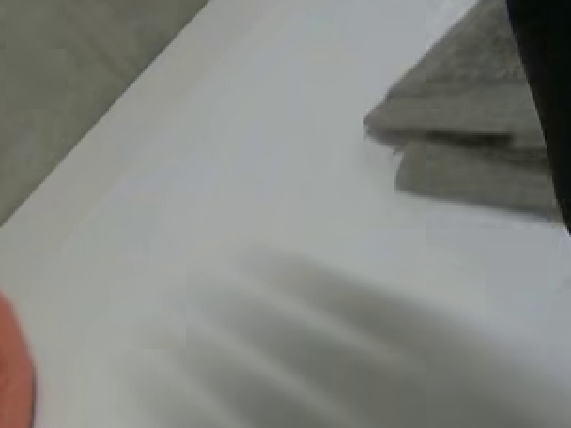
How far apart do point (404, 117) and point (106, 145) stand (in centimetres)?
35.8

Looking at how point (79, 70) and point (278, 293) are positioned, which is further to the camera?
point (79, 70)

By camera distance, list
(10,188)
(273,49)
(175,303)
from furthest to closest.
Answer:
(10,188) → (273,49) → (175,303)

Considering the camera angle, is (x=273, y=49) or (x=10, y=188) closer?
(x=273, y=49)

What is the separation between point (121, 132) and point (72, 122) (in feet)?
0.318

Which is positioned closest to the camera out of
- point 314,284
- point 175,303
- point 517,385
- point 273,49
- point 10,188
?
point 517,385

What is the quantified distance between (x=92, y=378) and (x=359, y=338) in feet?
0.504

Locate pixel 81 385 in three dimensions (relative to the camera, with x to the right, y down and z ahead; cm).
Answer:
(-9.9, 8.4, 35.1)

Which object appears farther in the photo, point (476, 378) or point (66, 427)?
point (66, 427)

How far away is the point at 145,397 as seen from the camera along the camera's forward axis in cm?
31.2

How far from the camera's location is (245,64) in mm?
522

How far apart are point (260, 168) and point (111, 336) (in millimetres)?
117

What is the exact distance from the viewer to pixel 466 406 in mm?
215

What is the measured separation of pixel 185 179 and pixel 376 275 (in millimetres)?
200

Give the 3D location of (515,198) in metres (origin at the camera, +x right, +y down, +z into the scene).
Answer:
(0.076, -0.005, 0.260)

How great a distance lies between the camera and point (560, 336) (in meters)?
0.213

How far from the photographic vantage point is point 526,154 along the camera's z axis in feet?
0.865

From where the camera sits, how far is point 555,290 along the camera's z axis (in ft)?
0.738

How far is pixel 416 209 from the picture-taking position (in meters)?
0.289

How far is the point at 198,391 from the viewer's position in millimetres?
294

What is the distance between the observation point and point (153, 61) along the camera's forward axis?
0.715 meters

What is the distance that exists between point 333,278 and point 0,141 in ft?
1.522

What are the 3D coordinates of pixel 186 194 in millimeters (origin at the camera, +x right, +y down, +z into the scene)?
(-59, -12, 432)
